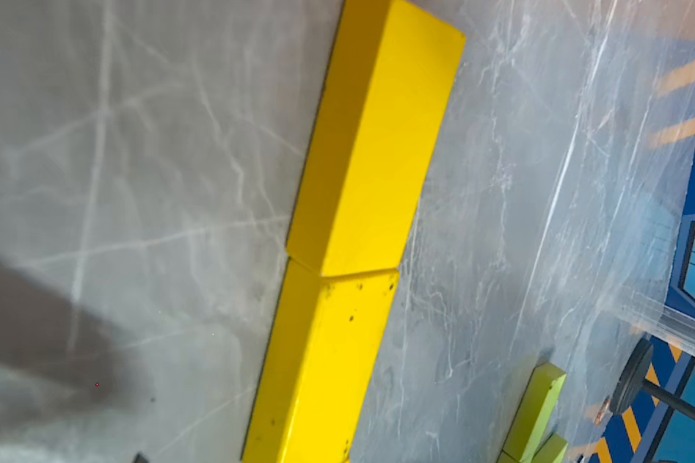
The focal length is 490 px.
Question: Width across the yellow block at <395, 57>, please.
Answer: About 30 mm

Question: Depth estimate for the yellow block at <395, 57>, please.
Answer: About 106 mm

